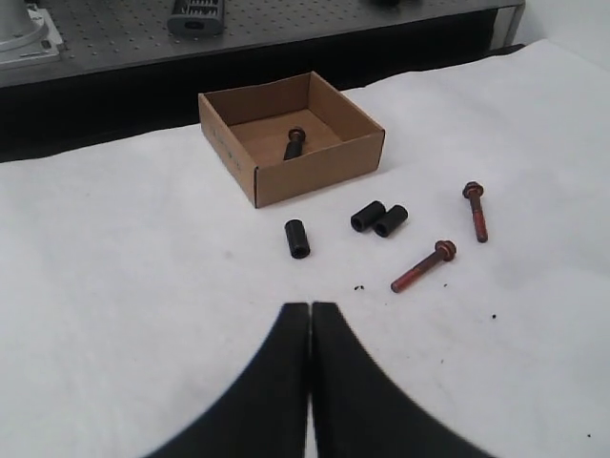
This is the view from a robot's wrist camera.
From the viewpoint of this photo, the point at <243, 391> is 7.7 centimeters away.
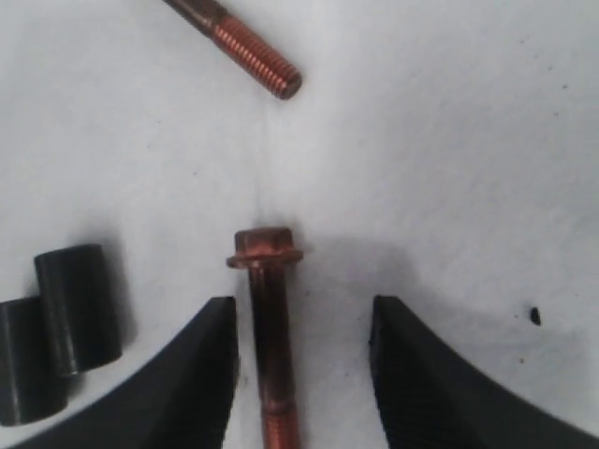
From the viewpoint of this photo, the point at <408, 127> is 13.1 centimeters away.
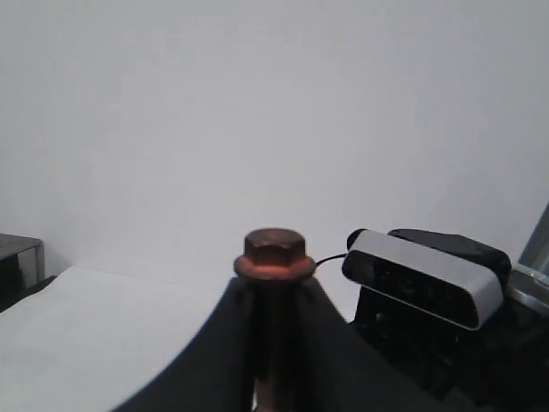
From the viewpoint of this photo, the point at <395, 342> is 28.0 centimeters away.
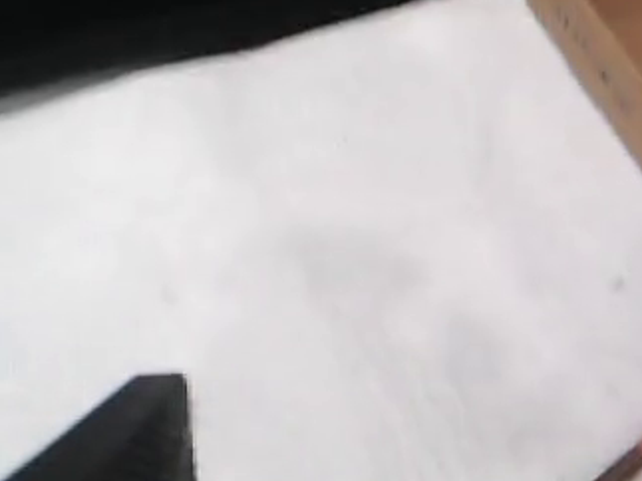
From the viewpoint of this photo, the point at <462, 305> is 44.1 centimeters away.
